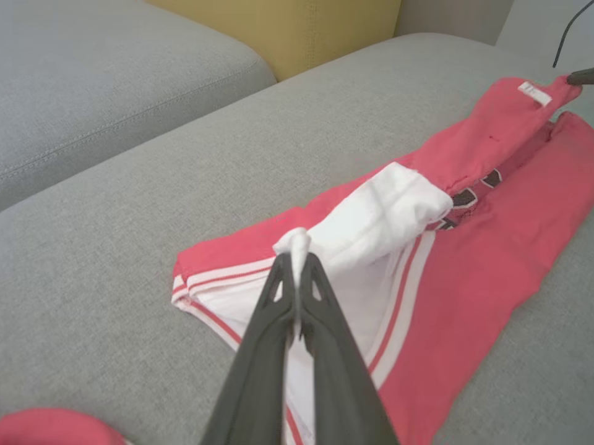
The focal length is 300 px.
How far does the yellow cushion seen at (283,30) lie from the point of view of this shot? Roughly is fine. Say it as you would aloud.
twenty-three inches
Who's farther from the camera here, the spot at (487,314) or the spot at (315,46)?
the spot at (315,46)
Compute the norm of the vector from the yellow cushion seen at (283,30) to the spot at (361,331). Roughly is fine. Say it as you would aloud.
twenty-three inches
